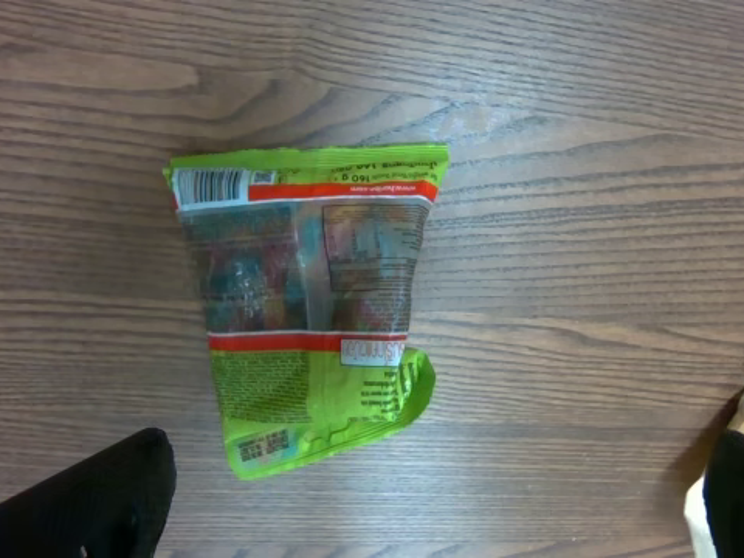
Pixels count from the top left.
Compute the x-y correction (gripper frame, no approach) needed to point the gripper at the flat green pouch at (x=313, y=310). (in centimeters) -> Left by 5.7 cm / down by 5.1 cm.
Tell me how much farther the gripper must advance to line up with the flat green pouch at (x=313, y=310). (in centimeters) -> 14.6 cm.
